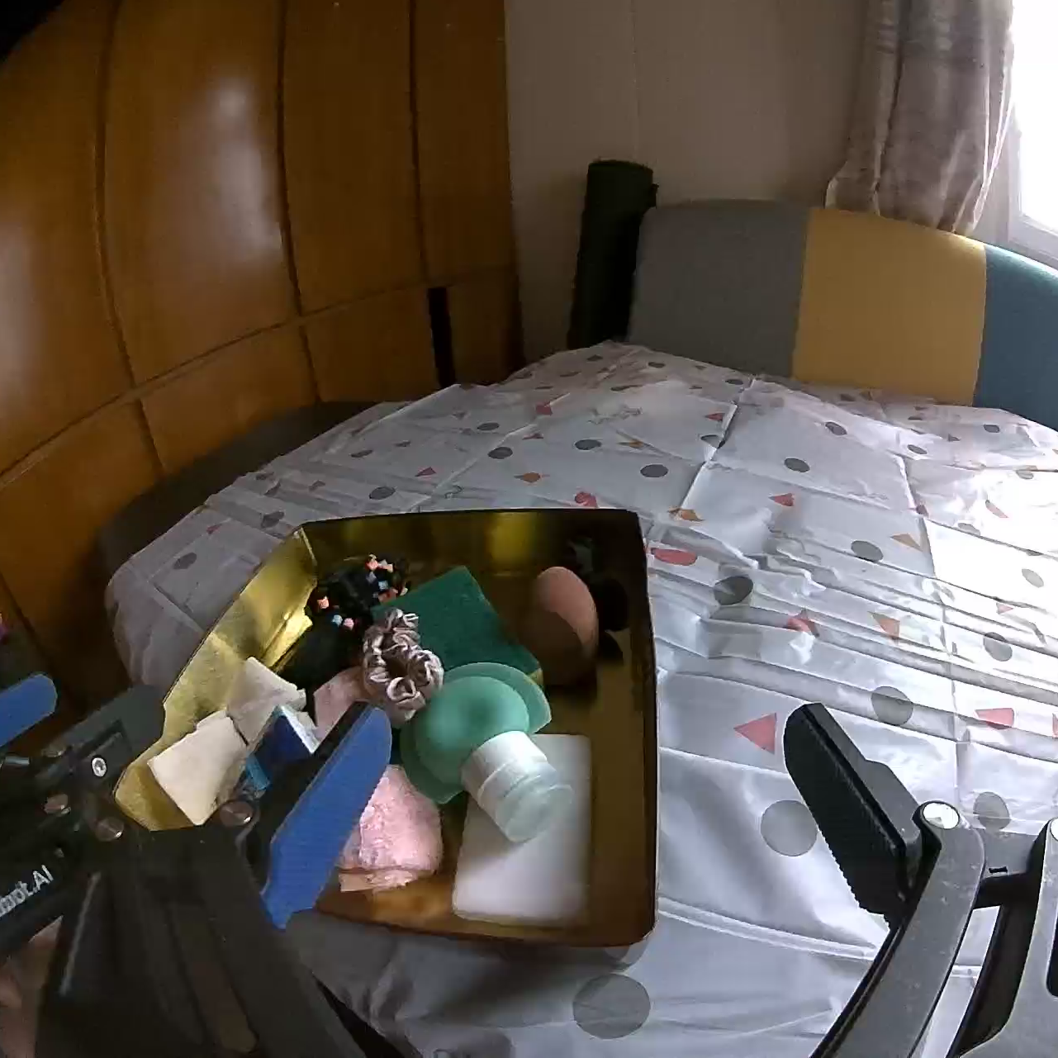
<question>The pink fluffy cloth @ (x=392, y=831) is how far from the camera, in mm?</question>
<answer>181 millimeters or so.</answer>
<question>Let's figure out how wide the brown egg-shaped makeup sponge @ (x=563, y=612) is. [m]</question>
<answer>About 0.042 meters, judging by the image.</answer>
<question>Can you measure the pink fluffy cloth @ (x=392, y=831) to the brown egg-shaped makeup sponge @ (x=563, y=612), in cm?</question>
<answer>It comes to 14.5 centimeters.</answer>
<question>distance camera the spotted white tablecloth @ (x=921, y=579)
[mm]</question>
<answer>Approximately 363 millimeters.</answer>
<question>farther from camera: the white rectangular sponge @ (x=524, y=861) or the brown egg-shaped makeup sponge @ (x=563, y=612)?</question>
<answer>The brown egg-shaped makeup sponge, I'd say.</answer>
